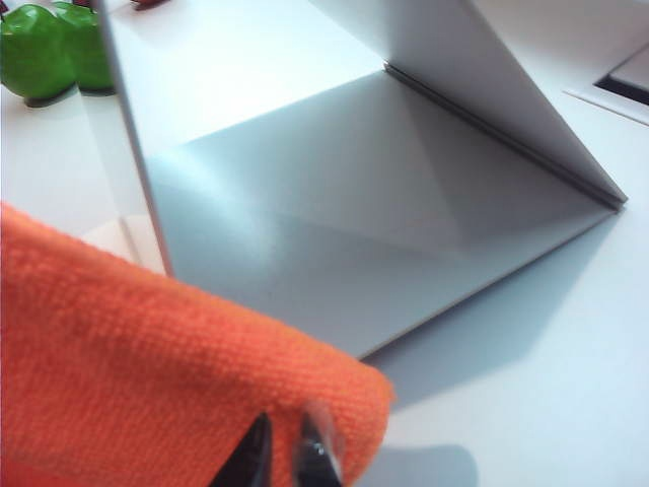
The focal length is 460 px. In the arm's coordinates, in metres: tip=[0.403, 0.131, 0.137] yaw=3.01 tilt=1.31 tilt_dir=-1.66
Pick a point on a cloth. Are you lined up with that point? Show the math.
Cloth: pixel (138, 375)
Spot straight below the gripper: (291, 428)
Offset right in the image ≈ -0.030 m
Offset up in the image ≈ 0.007 m
Image right, in the arm's axes = (cos(yaw), sin(yaw)) = (cos(3.01), sin(3.01)) = (-0.991, 0.131)
Image up, in the arm's axes = (-sin(yaw), cos(yaw)) = (-0.131, -0.991)
Move = offset right × image right + offset up × image up = -0.030 × (-0.991, 0.131) + 0.007 × (-0.131, -0.991) = (0.029, -0.011) m
Goal = tip + move = (0.403, 0.131) + (0.029, -0.011) = (0.432, 0.120) m
Distance to move = √(0.029² + (-0.011)²) = 0.031 m
Lined up (within 0.02 m)? 0.031 ≥ 0.02, so no
